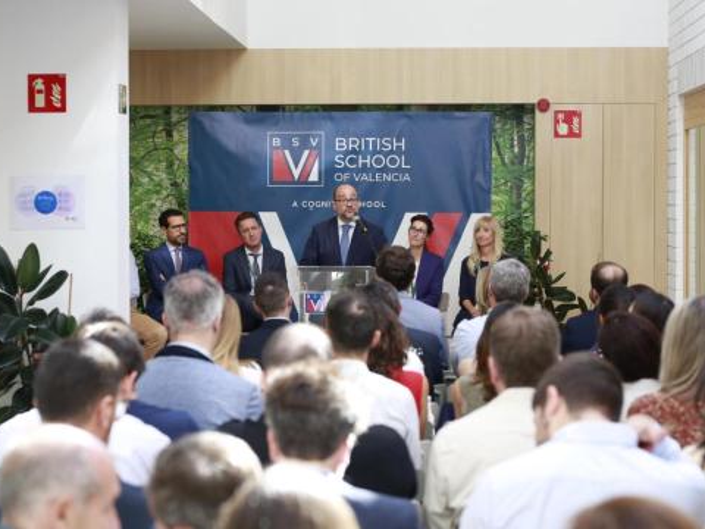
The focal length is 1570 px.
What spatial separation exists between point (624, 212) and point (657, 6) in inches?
67.6

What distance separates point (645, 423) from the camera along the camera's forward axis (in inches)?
157

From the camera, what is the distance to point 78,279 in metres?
9.11

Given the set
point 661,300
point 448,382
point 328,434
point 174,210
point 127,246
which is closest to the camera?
point 328,434

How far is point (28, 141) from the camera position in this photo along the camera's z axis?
9.12 meters

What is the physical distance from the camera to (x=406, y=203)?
43.1 feet

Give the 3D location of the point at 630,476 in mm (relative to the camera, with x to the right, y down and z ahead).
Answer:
(636, 485, 3602)

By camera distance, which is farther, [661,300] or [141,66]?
[141,66]

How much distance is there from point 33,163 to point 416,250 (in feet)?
12.8

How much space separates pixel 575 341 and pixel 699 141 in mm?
4795

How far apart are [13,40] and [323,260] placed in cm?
417

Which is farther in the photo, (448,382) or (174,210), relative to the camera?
(174,210)

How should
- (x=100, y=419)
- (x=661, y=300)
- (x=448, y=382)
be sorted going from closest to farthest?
(x=100, y=419)
(x=661, y=300)
(x=448, y=382)

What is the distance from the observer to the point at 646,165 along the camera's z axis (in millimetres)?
13025

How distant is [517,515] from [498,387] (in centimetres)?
113

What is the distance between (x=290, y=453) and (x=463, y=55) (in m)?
10.1

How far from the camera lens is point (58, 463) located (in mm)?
2948

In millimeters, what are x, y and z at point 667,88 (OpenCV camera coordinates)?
(2596, -1447, 12988)

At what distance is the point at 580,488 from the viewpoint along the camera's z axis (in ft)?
11.7

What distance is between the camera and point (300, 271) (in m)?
11.0

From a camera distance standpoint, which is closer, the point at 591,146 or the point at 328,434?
the point at 328,434

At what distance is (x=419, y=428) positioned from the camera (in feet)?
18.3

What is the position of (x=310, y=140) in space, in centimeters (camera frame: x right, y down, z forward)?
(-35, -104, 1321)
